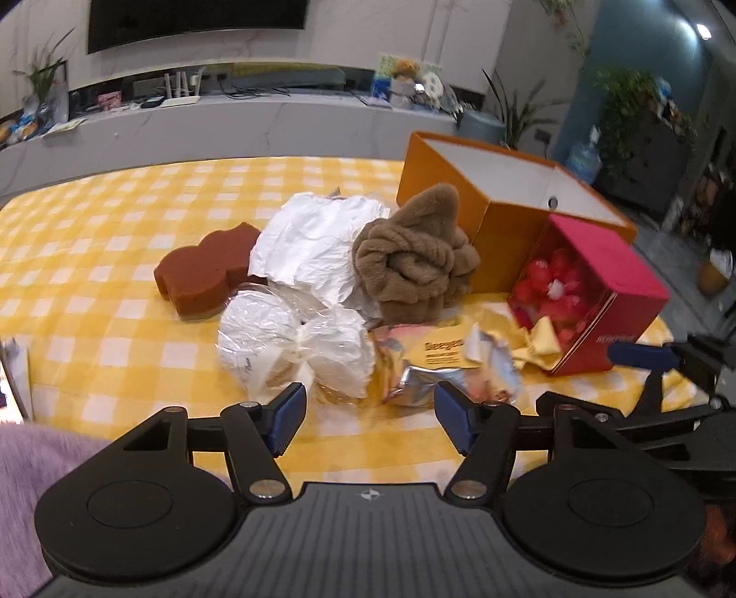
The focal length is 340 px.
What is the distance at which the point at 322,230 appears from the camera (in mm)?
294

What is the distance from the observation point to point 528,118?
5.674 ft

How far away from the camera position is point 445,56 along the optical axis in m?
1.539

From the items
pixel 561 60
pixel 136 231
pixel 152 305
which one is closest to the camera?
pixel 152 305

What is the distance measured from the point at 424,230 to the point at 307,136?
1542mm

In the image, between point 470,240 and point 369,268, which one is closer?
point 369,268

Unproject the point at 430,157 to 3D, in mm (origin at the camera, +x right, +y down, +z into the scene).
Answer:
(71, -179, 375)

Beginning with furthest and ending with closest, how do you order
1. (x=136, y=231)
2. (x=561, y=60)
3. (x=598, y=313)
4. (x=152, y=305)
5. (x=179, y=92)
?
(x=561, y=60)
(x=179, y=92)
(x=136, y=231)
(x=152, y=305)
(x=598, y=313)

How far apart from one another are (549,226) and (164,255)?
1.327ft

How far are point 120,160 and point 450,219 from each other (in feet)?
6.009

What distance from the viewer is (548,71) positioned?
164.4 cm

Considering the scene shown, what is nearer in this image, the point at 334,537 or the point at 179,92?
the point at 334,537

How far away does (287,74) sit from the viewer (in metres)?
1.480

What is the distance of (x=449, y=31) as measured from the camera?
4.669ft

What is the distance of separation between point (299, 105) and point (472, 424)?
1.695m

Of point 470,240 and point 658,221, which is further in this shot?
point 658,221

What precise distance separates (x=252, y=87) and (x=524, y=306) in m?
1.820

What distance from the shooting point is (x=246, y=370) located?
20.6 centimetres

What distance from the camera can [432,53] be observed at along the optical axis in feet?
4.984

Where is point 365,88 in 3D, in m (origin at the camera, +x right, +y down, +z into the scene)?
(-0.031, -1.236, 1.641)

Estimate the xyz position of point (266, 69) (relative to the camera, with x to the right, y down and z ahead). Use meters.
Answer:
(-0.546, -1.255, 1.423)

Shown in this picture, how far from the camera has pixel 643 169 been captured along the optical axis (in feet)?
6.344

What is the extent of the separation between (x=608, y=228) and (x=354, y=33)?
172.8 centimetres
